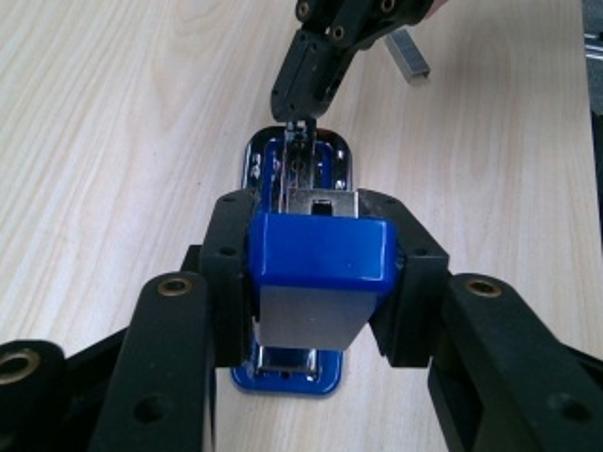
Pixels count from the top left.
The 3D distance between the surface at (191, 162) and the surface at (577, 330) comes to 21.0 centimeters.
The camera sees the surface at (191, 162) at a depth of 22.4 centimeters.
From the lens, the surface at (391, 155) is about 23.1 centimeters away.
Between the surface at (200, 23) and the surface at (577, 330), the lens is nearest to the surface at (577, 330).
